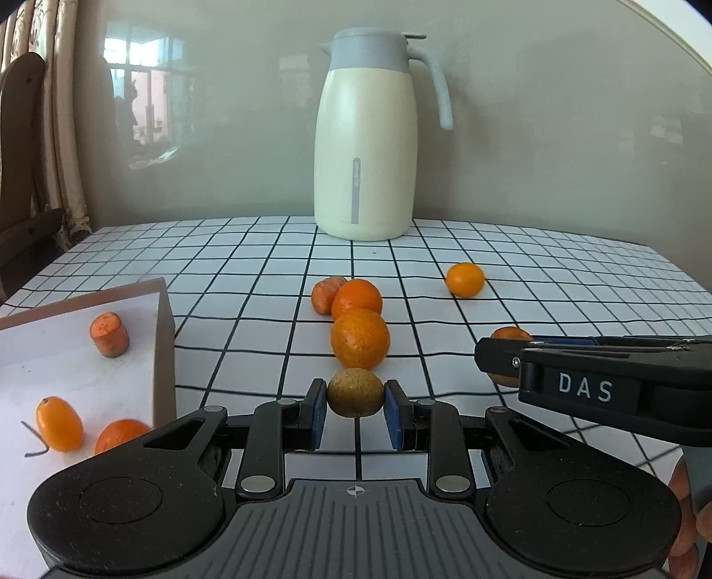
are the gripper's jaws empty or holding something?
they're holding a small round brownish fruit.

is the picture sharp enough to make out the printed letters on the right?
yes, they're clear

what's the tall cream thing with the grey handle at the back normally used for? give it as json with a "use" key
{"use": "holding and pouring drinks"}

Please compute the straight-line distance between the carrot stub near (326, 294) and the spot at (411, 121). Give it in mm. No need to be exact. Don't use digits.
two hundred fifty-one millimetres

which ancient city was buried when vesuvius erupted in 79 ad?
pompeii

